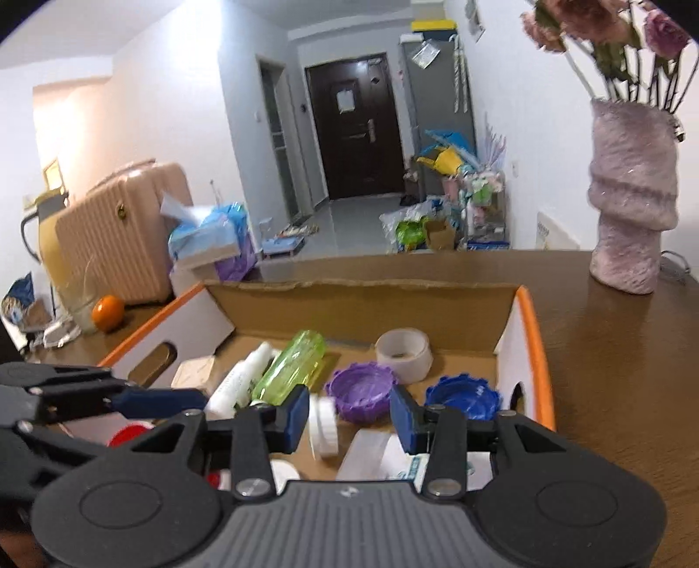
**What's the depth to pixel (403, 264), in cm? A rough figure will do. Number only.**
47

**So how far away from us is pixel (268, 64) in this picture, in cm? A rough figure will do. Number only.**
277

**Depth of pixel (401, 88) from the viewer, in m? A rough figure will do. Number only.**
3.56

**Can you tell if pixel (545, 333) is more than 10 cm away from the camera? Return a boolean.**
true

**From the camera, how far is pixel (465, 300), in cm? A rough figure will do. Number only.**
25

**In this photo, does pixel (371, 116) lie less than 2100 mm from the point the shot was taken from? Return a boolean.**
false

